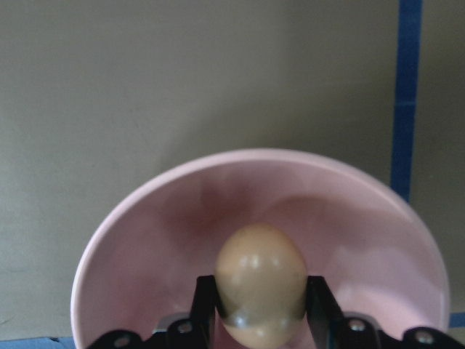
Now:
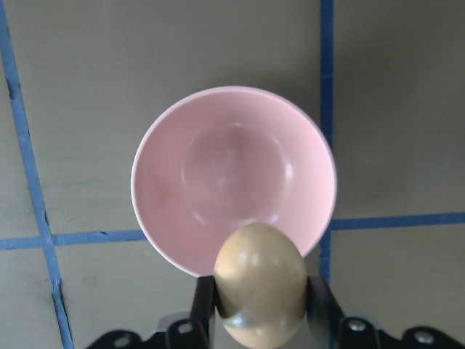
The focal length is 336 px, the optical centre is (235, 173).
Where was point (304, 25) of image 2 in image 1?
[371, 17]
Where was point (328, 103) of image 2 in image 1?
[406, 147]
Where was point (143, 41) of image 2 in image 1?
[95, 49]
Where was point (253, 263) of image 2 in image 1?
moved
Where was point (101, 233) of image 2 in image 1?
[51, 339]
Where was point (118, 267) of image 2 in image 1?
out of view
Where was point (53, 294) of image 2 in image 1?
out of view
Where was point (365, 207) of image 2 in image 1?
[452, 298]
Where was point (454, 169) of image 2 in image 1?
out of view
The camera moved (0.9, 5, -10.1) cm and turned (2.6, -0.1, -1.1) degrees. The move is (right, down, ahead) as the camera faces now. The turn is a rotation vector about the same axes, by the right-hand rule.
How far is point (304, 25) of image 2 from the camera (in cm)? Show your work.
Same point in image 1: (371, 17)
Lens distortion: small
Corrected for the turn = (371, 17) rotated by (-2.6, 0.1, 1.1) degrees = (372, 38)
Parallax in x = 372 - 304 = 68 px
Pixels from centre = 372 - 235 = 137 px
Depth = (focal length * move right - pixels from centre * move ahead) / parallax = (336 * 0.9 - 137 * (-10.1)) / 68 = (302.4 - (-1383.7)) / 68 = 1686.1 / 68 = 24.8 cm
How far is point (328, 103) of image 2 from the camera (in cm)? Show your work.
Same point in image 1: (406, 147)
Lens distortion: small
Corrected for the turn = (406, 147) rotated by (-2.6, 0.1, 1.1) degrees = (407, 166)
Parallax in x = 407 - 328 = 79 px
Pixels from centre = 407 - 235 = 172 px
Depth = (focal length * move right - pixels from centre * move ahead) / parallax = (336 * 0.9 - 172 * (-10.1)) / 79 = (302.4 - (-1737.2)) / 79 = 2039.6 / 79 = 25.8 cm
